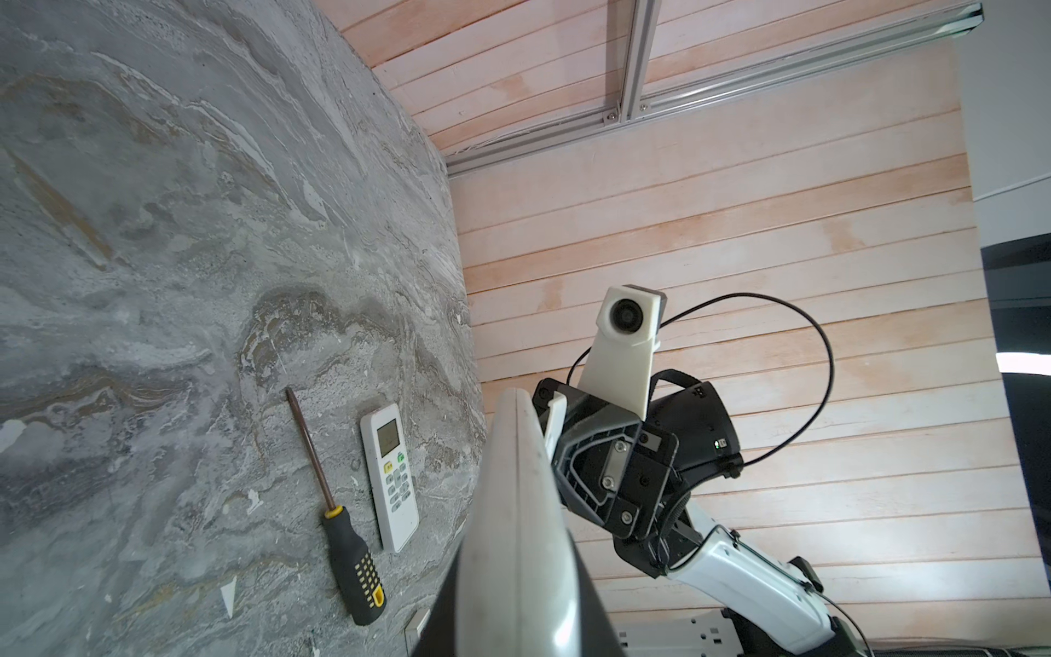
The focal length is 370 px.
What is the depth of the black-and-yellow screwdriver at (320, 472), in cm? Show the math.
Real size ≈ 18.8 cm
Opposite edges: (293, 391), (372, 622)
Size in pixels = √((372 − 293)² + (622 − 391)²) = 244 px
Depth = focal length × real size / size in pixels = 370 × 18.8 / 244 = 28.5 cm
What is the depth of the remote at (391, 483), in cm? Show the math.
Real size ≈ 13.3 cm
Opposite edges: (378, 410), (403, 546)
Size in pixels = √((403 − 378)² + (546 − 410)²) = 138 px
Depth = focal length × real size / size in pixels = 370 × 13.3 / 138 = 35.7 cm
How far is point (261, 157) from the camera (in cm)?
29.1
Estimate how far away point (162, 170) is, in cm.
21.8
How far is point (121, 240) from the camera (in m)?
0.192
